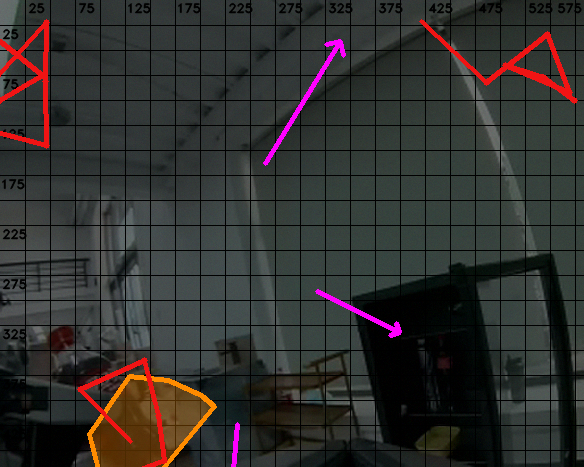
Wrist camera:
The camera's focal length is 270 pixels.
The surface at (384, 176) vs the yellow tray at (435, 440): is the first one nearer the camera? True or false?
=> false
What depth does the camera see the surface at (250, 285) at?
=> 6.9 ft
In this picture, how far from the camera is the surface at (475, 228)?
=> 4.1 ft
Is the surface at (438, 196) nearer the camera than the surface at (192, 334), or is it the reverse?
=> the surface at (438, 196)
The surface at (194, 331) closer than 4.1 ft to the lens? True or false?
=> false
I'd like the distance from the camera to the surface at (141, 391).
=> 9.8 ft
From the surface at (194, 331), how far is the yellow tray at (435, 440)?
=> 8.2 ft
